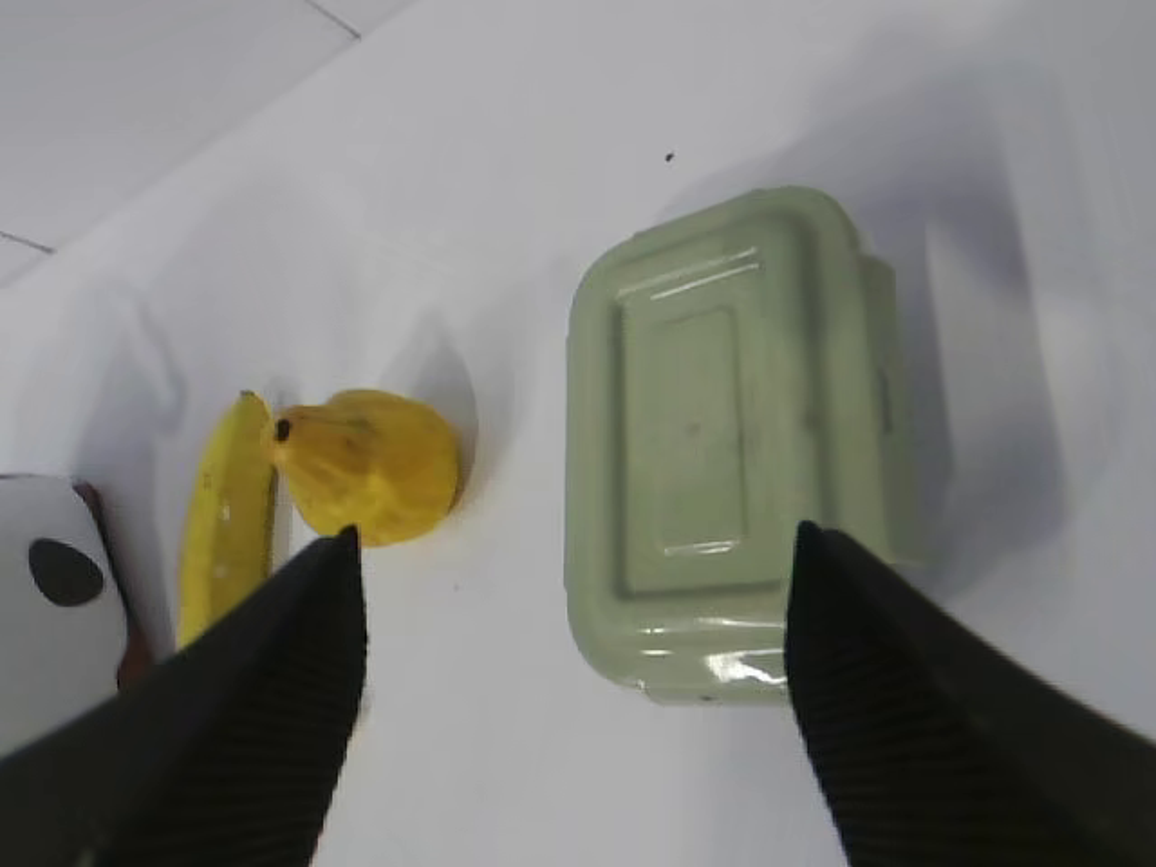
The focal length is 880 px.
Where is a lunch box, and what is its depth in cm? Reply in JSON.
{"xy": [743, 434], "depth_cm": 25.1}
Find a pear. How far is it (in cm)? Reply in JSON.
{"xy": [371, 463], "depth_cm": 35.4}
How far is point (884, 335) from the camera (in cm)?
24.5
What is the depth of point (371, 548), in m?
0.421
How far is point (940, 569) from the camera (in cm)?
26.8
